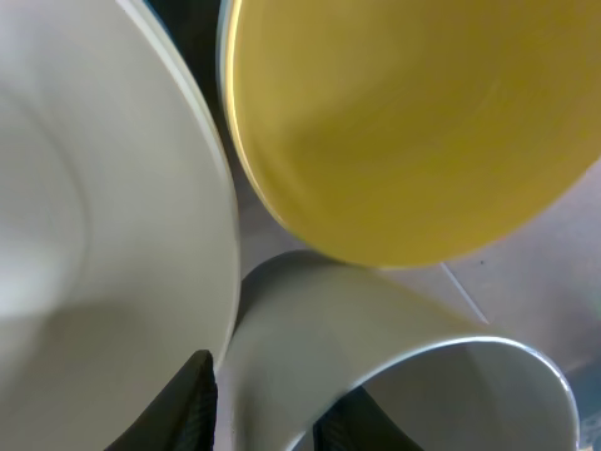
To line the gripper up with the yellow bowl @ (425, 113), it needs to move 2 inches to the right.
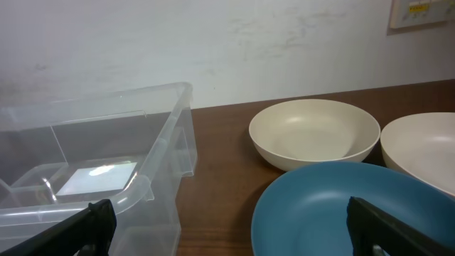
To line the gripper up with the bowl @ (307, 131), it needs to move 6 inches to the right.
